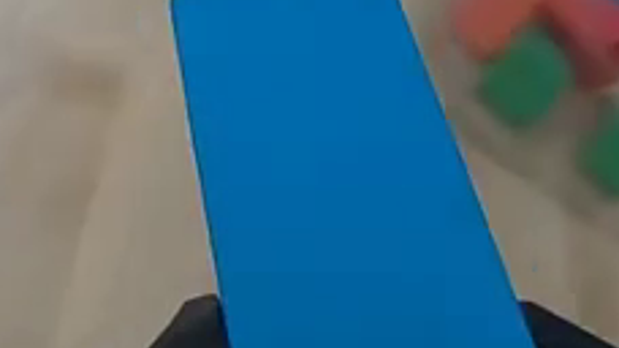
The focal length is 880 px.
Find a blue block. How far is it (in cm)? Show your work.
Location: (365, 289)
Opposite edges: (208, 216), (462, 162)
Span in the image = √((462 − 208)² + (216 − 162)²) = 260 px
Real span ≈ 2.9 cm
Distance from the camera = focal length × real span ÷ span in the image = 880 × 2.9 ÷ 260 = 9.8 cm
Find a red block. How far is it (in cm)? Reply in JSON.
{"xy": [606, 33], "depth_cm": 40.3}
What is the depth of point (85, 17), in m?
0.307
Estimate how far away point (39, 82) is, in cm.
28.4
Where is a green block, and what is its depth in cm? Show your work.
Location: (528, 74)
Opposite edges: (502, 53), (552, 107)
Span in the image = √((552 − 502)² + (107 − 53)²) = 74 px
Real span ≈ 3.2 cm
Distance from the camera = focal length × real span ÷ span in the image = 880 × 3.2 ÷ 74 = 38.1 cm
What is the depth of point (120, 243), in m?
0.266
